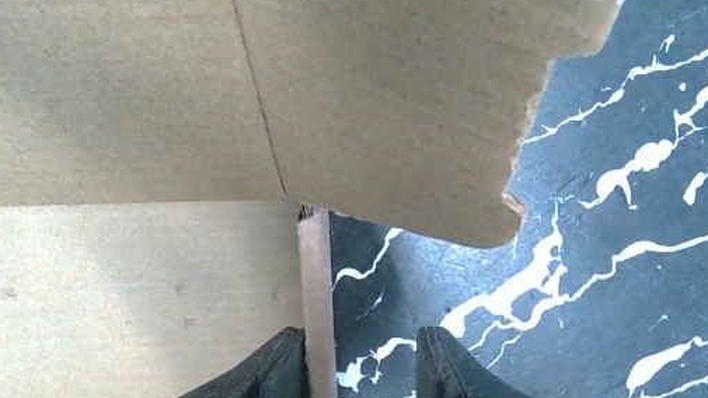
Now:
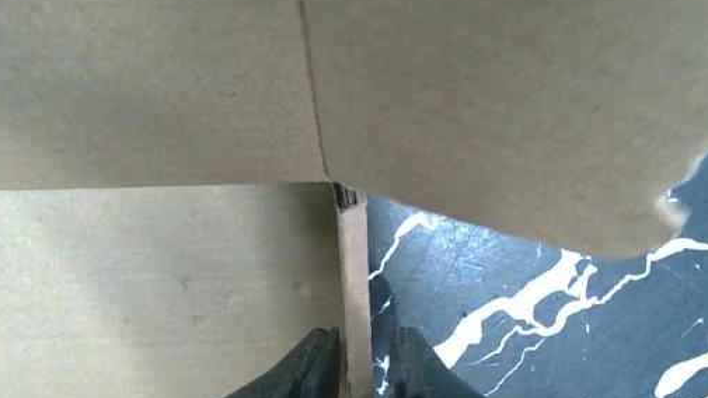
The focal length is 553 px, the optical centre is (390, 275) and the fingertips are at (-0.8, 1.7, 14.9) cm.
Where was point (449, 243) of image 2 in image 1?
[433, 245]
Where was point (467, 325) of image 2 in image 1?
[451, 320]
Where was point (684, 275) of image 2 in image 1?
[648, 275]
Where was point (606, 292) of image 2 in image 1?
[576, 290]
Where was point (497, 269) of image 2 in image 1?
[476, 269]
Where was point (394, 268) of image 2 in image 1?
[385, 268]
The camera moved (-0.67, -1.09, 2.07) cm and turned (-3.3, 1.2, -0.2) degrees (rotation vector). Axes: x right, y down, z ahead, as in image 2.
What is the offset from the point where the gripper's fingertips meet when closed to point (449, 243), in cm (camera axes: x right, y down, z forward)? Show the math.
Same point in image 1: (433, 245)
Lens distortion: small
Corrected for the turn = (433, 245) rotated by (3.3, -1.2, 0.2) degrees = (422, 213)
Shift in y = 213 − 243 = -30 px
Pixels from centre = 213 − 275 = -62 px
Depth = (focal length × move down − pixels from centre × move ahead) / shift = (553 × (-1.09) − (-62) × 2.07) / (-30) = (-602.77 − (-128.34)) / (-30) = -474.43 / (-30) = 15.8 cm
Right of the camera = (x − centre x) × depth / focal length = (449 − 390) × 15.8 / 553 = 1.7 cm
Down from the camera = (y − centre y) × depth / focal length = (243 − 275) × 15.8 / 553 = -0.9 cm
Offset = (right, down, depth) − fingertips = (1.7, -0.9, 15.8) − (-0.8, 1.7, 14.9) = (2.5, -2.6, 0.9) cm
If I closed now, would that point be between the fingertips? no
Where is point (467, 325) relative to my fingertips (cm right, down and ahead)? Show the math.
Same point in image 1: (451, 320)
Lens distortion: small
Corrected for the turn = (451, 320) rotated by (3.3, -1.2, 0.2) degrees = (439, 288)
Shift in y = 288 − 325 = -37 px
Pixels from centre = 288 − 275 = 13 px
Depth = (focal length × move down − pixels from centre × move ahead) / shift = (553 × (-1.09) − 13 × 2.07) / (-37) = (-602.77 − 26.91) / (-37) = -629.68 / (-37) = 17.0 cm
Right of the camera = (x − centre x) × depth / focal length = (467 − 390) × 17.0 / 553 = 2.4 cm
Down from the camera = (y − centre y) × depth / focal length = (325 − 275) × 17.0 / 553 = 1.5 cm
Offset = (right, down, depth) − fingertips = (2.4, 1.5, 17.0) − (-0.8, 1.7, 14.9) = (3.2, -0.2, 2.1) cm
If I closed now, would that point be between the fingertips? maybe
